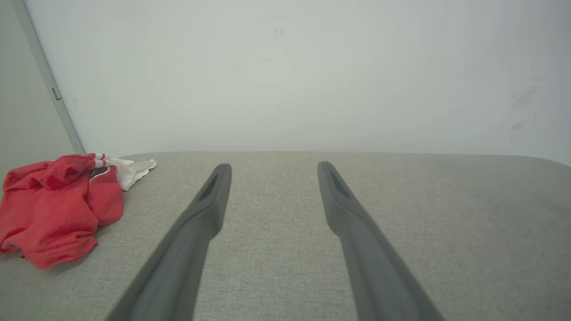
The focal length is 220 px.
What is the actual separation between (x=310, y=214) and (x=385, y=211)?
108 millimetres

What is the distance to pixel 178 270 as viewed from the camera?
6.1 cm

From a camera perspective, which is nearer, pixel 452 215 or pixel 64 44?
pixel 452 215

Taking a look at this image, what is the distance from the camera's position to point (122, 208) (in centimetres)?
31.2

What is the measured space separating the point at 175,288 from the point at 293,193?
0.29 m

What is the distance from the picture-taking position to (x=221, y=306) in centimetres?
19.8

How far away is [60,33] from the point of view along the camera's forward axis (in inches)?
21.58

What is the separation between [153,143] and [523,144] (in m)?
1.22

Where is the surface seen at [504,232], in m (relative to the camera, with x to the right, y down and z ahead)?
(0.290, 0.105, 0.271)

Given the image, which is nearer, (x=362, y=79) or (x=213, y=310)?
(x=213, y=310)

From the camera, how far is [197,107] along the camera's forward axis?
641mm

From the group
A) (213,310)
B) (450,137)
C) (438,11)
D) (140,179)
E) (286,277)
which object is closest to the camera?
(213,310)

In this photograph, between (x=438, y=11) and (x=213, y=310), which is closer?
(x=213, y=310)

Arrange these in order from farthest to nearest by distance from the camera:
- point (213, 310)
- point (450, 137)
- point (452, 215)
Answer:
point (450, 137) → point (452, 215) → point (213, 310)

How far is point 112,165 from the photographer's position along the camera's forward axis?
324 mm

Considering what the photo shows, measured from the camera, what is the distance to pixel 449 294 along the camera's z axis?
0.21 m

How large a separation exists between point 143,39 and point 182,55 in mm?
104

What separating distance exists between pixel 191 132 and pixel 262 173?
0.39 m

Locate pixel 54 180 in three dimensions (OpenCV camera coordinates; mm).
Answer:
(-287, 35, 257)

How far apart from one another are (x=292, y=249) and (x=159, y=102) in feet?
1.97

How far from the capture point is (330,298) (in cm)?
20.4

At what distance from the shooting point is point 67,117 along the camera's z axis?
2.122 feet

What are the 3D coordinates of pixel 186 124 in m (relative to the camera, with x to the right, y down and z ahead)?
(-0.302, -0.088, 0.665)
